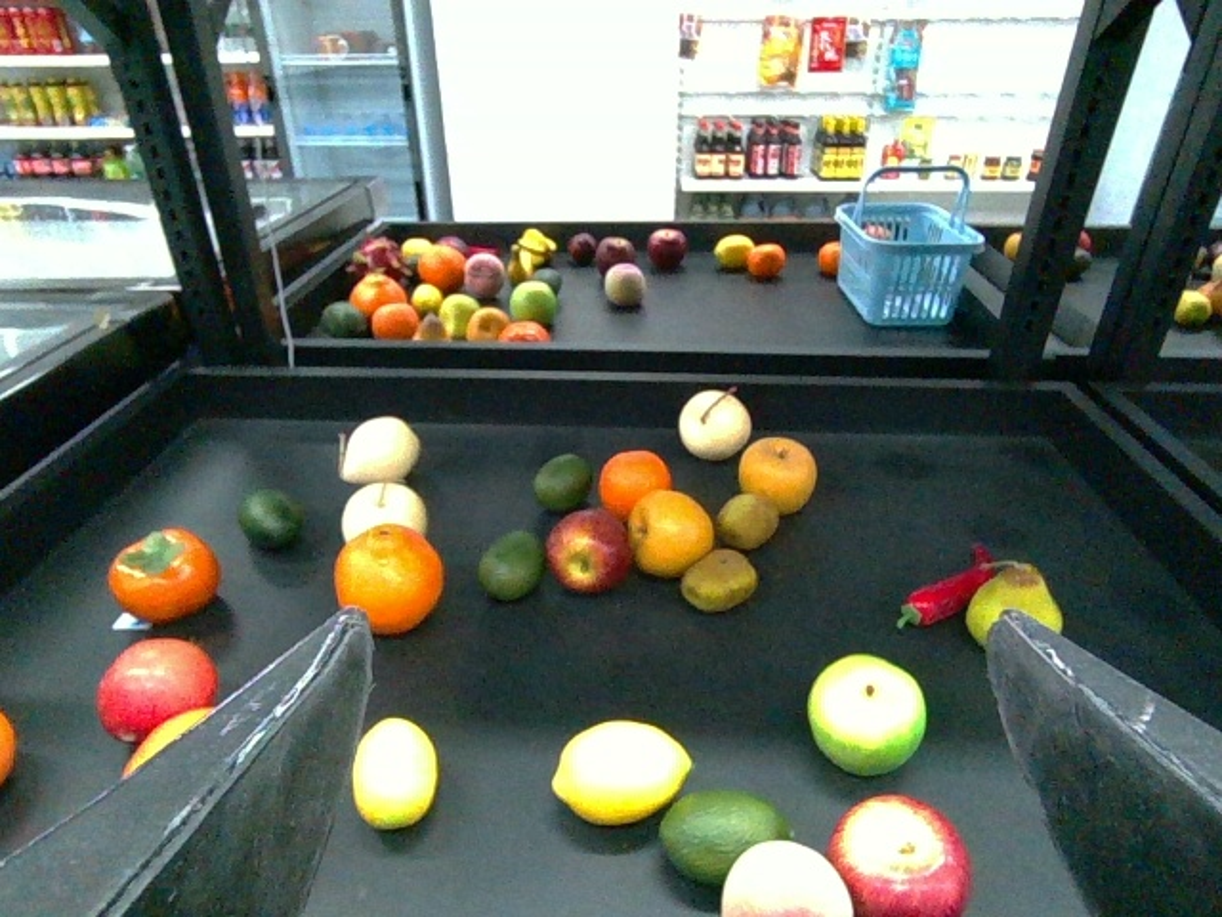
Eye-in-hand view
**Question:** Estimate where the green apple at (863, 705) is relative to the camera in 3D, returning x, y, z in centimeters with axes x right, y down, z forward.
**Answer:** (18.0, 17.0, 54.0)

**Question:** What are the coordinates, in centimeters, of the pear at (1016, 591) in a camera-centered frame with axes x right, y down, z forward?
**Answer:** (33.7, 10.3, 62.7)

**Question:** Write the position of the dark green lime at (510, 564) relative to the camera as x, y, z, in centimeters, using the axes x right, y down, z forward.
**Answer:** (-9.3, 9.0, 70.7)

